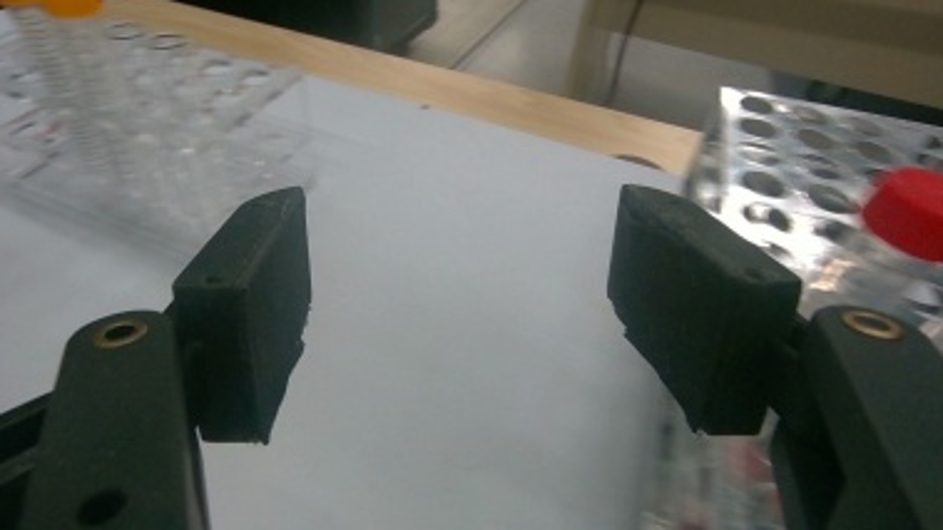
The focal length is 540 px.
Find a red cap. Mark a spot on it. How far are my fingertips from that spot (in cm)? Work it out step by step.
Where the fingertips would meet: at (465, 263), depth ≈ 11.2 cm
Red cap: at (909, 207), depth ≈ 11.0 cm
Ahead = object depth - fingertip depth = 11.0 - 11.2 = -0.2 cm
Right of the fingertips ≈ 9.1 cm
Down from the fingertips ≈ -1.1 cm
Straight-line distance = √(ahead² + right² + down²) = √((-0.2)² + 9.1² + (-1.1)²) = 9.2 cm
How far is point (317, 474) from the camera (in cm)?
19.6
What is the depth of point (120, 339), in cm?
6.7
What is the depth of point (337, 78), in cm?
45.8
